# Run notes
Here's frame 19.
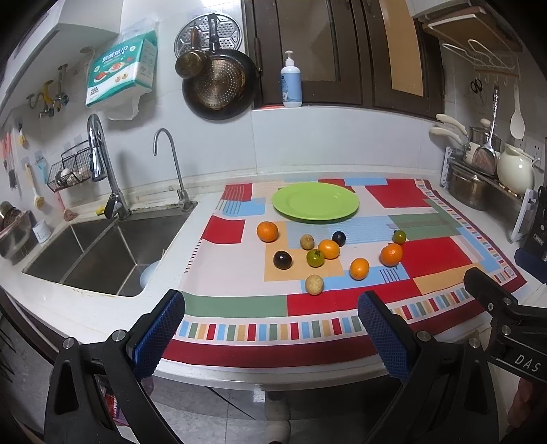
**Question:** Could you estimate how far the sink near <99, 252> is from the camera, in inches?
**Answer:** 20in

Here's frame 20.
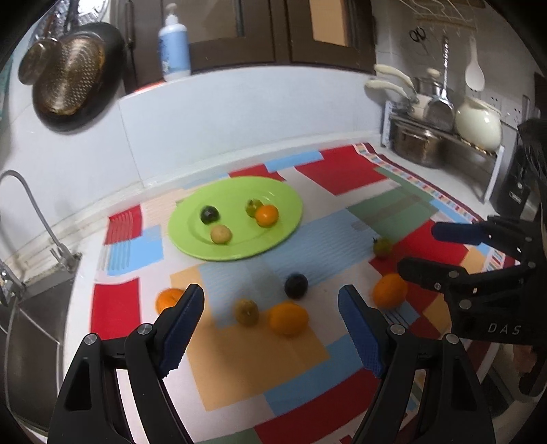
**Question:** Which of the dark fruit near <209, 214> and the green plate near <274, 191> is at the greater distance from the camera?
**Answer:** the green plate

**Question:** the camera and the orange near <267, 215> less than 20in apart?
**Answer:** yes

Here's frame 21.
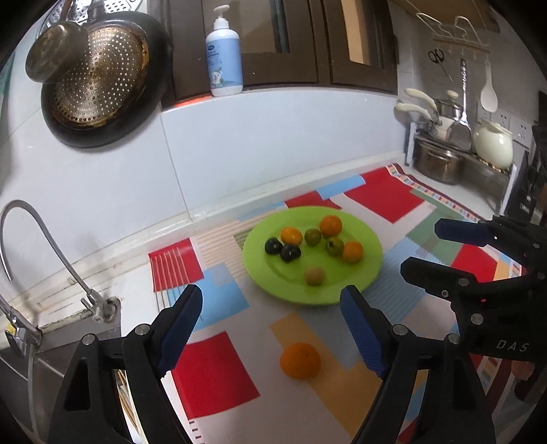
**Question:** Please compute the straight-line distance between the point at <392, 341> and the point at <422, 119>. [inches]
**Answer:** 33in

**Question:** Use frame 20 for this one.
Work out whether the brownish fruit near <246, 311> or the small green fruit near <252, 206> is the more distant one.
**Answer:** the small green fruit

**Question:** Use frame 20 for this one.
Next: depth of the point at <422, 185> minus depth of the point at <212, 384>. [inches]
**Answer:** 10in

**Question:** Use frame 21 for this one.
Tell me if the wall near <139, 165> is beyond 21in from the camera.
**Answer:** no

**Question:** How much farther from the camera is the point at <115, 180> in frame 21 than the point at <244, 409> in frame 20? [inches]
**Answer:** 5in

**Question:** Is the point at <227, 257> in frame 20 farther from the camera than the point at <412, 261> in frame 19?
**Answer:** no

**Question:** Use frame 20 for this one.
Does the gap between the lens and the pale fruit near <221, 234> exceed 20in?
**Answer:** no

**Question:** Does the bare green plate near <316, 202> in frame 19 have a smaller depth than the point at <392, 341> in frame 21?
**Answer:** no

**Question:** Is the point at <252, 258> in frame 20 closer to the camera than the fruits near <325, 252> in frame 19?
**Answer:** yes

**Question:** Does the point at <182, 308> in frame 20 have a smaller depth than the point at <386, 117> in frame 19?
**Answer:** yes

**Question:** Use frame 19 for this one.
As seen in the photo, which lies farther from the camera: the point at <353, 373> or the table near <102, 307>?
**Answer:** the table near <102, 307>

